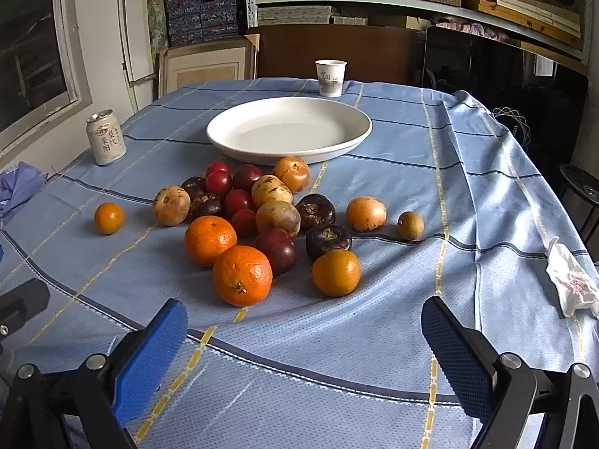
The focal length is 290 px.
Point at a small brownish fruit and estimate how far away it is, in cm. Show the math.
Pixel: (411, 225)
Opposite edges: (410, 211), (410, 241)
Span in pixels = 241 − 211 = 30 px
True span ≈ 2.9 cm
Depth = focal length × true span ÷ span in pixels = 290 × 2.9 ÷ 30 = 28.0 cm
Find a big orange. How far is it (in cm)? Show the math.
Pixel: (242, 274)
Opposite edges: (234, 246), (250, 305)
Span in pixels = √((250 − 234)² + (305 − 246)²) = 61 px
True span ≈ 4.6 cm
Depth = focal length × true span ÷ span in pixels = 290 × 4.6 ÷ 61 = 21.9 cm
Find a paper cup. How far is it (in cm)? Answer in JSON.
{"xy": [330, 78], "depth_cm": 62.4}
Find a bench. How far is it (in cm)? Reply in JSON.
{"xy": [470, 189], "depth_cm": 32.8}
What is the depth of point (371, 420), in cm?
14.6
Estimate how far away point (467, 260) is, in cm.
25.3
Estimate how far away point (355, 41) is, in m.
1.253
